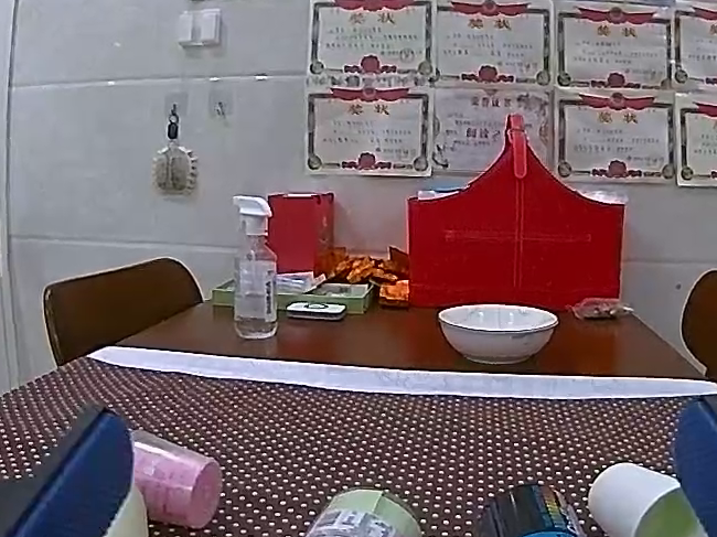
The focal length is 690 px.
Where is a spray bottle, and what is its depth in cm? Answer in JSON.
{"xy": [255, 279], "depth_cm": 103.1}
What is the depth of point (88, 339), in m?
0.974
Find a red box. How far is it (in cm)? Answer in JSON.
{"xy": [524, 239], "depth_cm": 127.0}
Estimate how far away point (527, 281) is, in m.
1.275
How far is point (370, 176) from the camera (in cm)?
149.0
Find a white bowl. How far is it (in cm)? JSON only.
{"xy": [488, 333], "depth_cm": 89.3}
